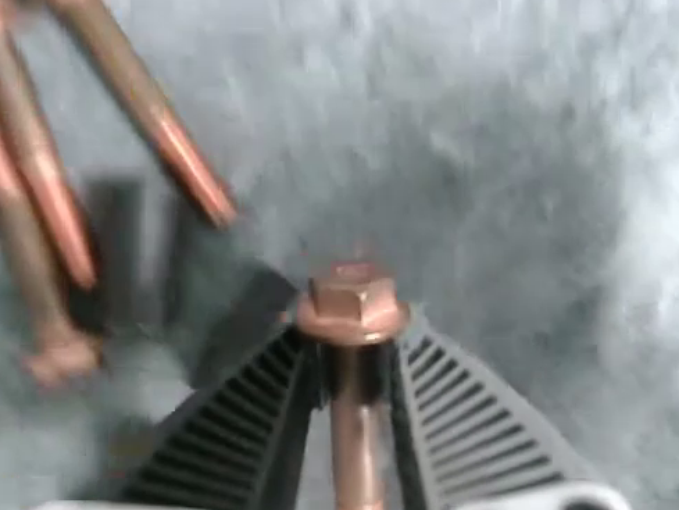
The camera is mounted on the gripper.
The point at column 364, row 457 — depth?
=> 0.116 meters
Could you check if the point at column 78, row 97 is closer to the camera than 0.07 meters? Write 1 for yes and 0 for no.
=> 0
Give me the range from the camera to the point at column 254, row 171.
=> 0.165 meters
